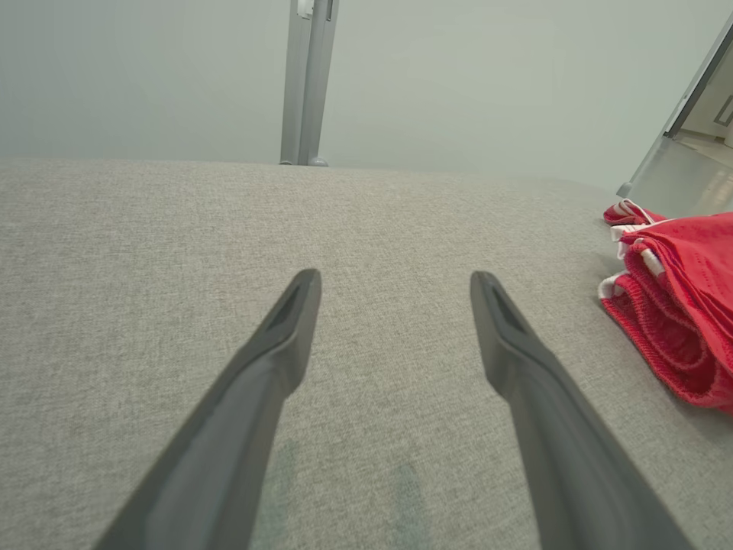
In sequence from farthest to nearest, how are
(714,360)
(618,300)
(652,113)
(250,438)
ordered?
(652,113)
(618,300)
(714,360)
(250,438)

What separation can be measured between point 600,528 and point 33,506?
0.509 ft

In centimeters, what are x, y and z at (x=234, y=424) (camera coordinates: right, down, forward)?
(-2.2, 2.5, 6.5)

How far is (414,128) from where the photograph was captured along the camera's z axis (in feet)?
2.39

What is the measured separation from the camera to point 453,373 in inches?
7.32

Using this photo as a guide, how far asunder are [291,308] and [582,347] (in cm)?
20.5

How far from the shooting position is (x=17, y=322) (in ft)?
0.53

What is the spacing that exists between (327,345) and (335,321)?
0.054ft

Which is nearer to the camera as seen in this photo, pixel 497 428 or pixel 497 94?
pixel 497 428

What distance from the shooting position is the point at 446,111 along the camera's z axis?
72.9 cm

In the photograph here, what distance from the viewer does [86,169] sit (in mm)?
279

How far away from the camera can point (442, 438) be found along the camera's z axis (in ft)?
0.52

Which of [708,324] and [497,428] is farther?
[708,324]

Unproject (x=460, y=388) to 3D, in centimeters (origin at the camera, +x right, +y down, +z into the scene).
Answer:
(4.6, 5.5, 18.0)

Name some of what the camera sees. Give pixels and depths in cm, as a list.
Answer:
- garment [728, 305]: 20.7 cm

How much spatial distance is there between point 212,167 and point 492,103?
647 mm

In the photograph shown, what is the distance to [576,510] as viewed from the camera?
54mm

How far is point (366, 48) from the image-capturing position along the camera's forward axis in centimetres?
60.3
